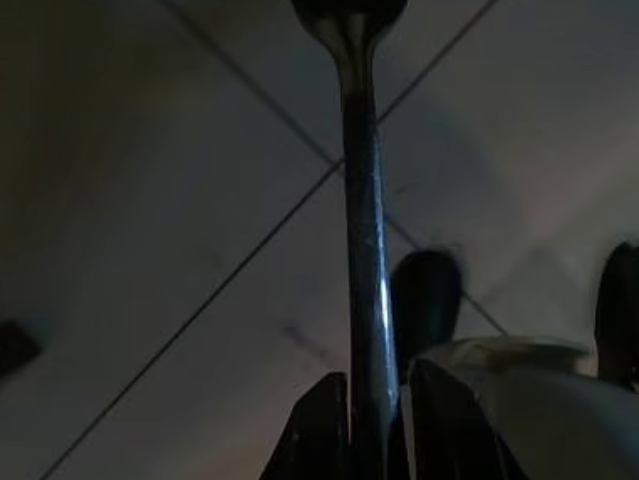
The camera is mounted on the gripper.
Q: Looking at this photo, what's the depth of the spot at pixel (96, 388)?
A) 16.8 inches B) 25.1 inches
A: B)
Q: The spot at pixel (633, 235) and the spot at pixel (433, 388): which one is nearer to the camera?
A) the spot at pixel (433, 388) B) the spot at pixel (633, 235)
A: A)
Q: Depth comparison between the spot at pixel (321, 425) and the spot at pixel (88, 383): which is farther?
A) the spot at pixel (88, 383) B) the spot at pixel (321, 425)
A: A)
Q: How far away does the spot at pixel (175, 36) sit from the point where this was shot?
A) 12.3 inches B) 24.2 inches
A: B)
